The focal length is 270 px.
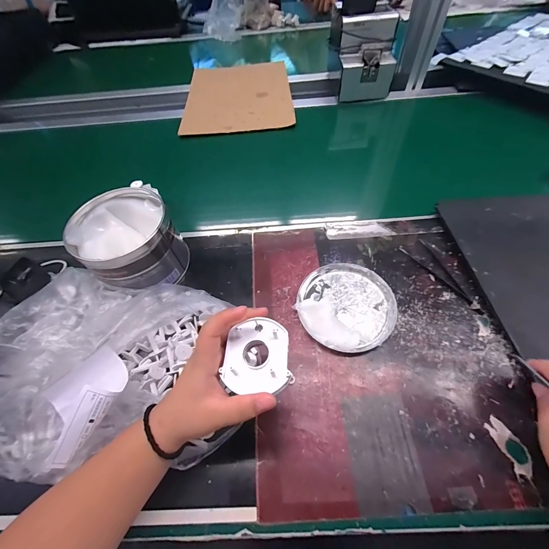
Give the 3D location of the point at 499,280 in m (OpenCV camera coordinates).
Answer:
(0.305, 0.008, 0.368)

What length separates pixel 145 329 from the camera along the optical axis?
318mm

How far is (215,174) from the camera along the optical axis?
2.637ft

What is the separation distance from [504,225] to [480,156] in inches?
15.64

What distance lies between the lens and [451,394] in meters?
0.310

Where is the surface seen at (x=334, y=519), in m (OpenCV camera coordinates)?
(0.058, 0.235, 0.261)

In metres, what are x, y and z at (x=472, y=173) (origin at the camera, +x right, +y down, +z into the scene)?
(0.524, -0.268, 0.721)

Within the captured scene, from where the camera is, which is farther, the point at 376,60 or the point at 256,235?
the point at 376,60

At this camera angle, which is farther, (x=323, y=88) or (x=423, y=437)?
(x=323, y=88)

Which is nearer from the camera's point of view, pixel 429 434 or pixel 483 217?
pixel 429 434

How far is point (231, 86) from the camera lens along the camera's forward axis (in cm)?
75.1

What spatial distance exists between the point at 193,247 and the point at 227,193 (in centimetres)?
47.0

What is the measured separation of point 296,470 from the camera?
0.283 m

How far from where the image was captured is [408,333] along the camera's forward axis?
13.90 inches

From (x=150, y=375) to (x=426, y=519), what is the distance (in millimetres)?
316

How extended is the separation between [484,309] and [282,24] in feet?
4.049

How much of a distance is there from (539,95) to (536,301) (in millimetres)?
541

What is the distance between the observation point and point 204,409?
0.228 metres

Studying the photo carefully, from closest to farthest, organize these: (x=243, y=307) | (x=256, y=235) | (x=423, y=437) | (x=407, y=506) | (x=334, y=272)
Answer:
(x=243, y=307) < (x=407, y=506) < (x=423, y=437) < (x=334, y=272) < (x=256, y=235)

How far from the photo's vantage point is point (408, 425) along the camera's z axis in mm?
297

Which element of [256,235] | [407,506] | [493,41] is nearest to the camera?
[407,506]

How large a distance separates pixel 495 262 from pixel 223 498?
0.450m

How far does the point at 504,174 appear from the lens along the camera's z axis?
0.668m
